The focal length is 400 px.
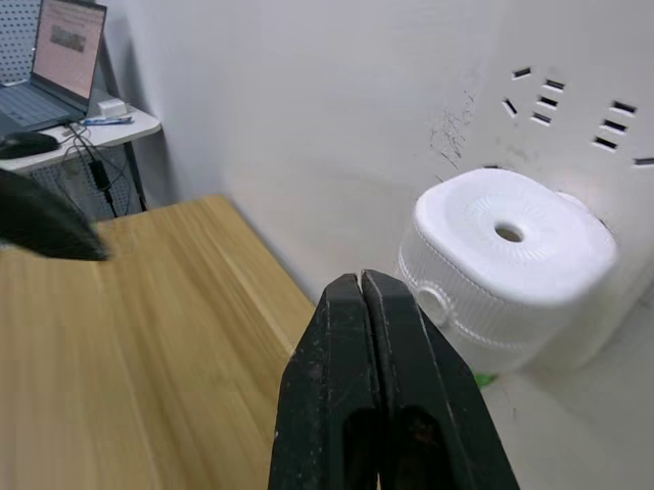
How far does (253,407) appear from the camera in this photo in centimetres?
33.6

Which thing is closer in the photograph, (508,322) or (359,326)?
(359,326)

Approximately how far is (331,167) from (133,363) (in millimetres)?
250

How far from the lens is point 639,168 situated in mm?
120

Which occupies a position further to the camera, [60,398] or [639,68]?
[60,398]

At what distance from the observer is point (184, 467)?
293 mm

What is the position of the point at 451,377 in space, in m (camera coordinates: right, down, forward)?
(0.020, 0.022, 0.064)

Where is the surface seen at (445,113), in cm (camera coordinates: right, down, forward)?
(6.3, -6.9, 21.1)

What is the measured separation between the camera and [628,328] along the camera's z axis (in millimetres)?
162

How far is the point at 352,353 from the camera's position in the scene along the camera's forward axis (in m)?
0.07

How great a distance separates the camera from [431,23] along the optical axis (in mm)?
202

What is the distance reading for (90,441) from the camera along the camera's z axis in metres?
0.30

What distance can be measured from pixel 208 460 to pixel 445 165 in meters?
0.27

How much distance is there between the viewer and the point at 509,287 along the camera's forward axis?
10.7 cm

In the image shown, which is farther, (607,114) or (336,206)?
(336,206)

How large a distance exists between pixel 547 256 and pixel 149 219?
1.742 feet
